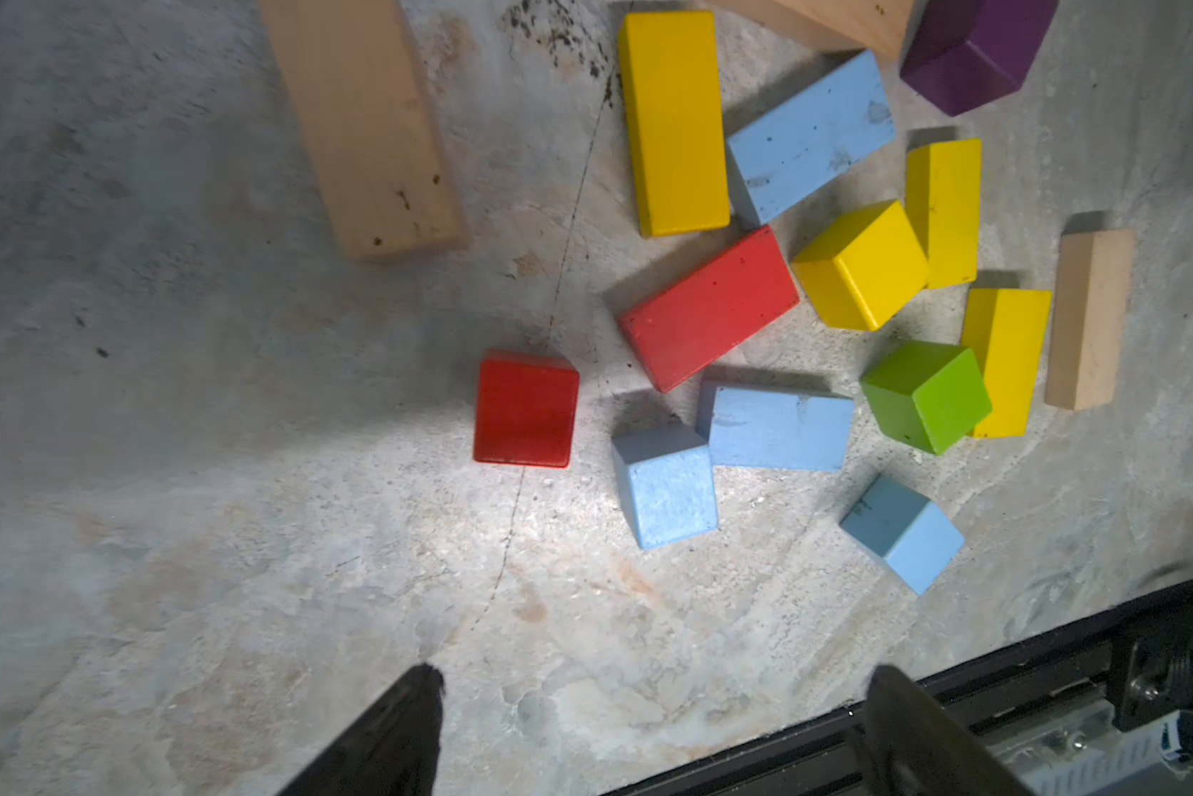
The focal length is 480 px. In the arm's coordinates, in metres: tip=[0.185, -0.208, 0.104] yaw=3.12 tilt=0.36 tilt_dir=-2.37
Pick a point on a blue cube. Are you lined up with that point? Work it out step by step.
Blue cube: at (666, 486)
Where the gripper would land: (587, 495)
Offset right in the image ≈ 0.023 m
Offset up in the image ≈ 0.012 m
Image right, in the arm's axes = (cos(yaw), sin(yaw)) = (cos(3.12), sin(3.12)) = (-1.000, 0.022)
Image up, in the arm's axes = (-sin(yaw), cos(yaw)) = (-0.022, -1.000)
Move = offset right * image right + offset up * image up = 0.023 * (-1.000, 0.022) + 0.012 * (-0.022, -1.000) = (-0.023, -0.011) m
New position = tip + move = (0.185, -0.208) + (-0.023, -0.011) = (0.162, -0.219) m
Length of the move = sqrt((-0.023)^2 + (-0.011)^2) = 0.025 m
Lined up (within 0.02 m)? 0.025 >= 0.02, so no
